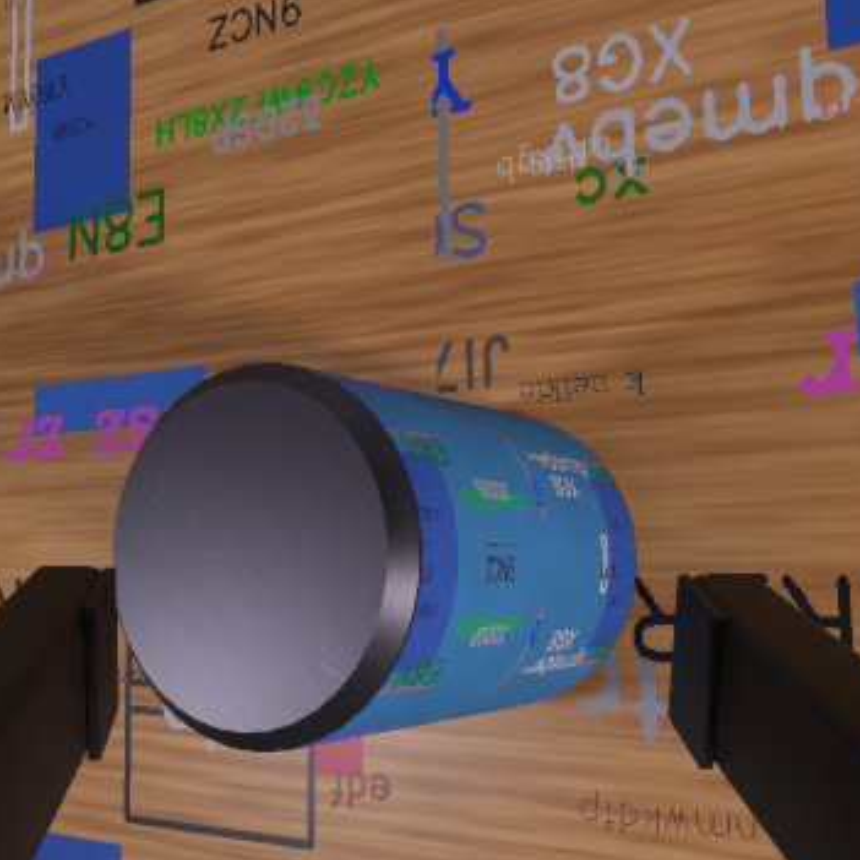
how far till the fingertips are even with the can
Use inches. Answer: ~2.5in
